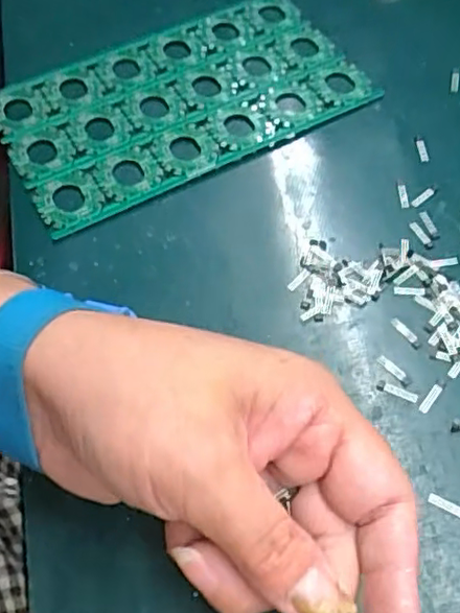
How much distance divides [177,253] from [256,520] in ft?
0.610

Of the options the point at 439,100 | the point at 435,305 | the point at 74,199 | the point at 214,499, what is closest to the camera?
the point at 214,499

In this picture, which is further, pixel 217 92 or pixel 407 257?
pixel 217 92

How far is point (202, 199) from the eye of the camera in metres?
0.344

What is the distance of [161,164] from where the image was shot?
0.356m

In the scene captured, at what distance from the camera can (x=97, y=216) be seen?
0.337 meters

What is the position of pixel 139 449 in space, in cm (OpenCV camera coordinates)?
(-2.3, 3.7, 16.6)

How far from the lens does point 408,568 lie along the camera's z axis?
17.2 cm

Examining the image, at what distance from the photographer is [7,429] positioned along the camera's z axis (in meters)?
0.208

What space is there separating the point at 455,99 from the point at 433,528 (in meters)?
0.258

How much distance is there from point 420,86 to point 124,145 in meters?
0.185

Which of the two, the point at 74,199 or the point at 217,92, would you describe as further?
the point at 217,92

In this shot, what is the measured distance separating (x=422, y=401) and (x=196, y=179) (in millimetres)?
170

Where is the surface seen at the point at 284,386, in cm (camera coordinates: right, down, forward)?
(1.6, 2.3, 18.3)

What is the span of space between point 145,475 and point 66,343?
0.049m

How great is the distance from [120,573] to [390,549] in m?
0.114

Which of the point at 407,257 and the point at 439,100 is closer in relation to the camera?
the point at 407,257

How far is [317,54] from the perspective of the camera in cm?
40.5

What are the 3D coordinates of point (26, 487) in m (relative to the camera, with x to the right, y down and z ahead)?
(-0.082, 0.074, 0.265)

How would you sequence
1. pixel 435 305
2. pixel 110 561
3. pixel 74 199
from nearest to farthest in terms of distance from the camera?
pixel 110 561
pixel 435 305
pixel 74 199

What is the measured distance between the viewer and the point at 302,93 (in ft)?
1.264

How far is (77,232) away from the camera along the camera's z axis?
1.098 feet

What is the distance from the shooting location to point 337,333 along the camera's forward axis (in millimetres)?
295
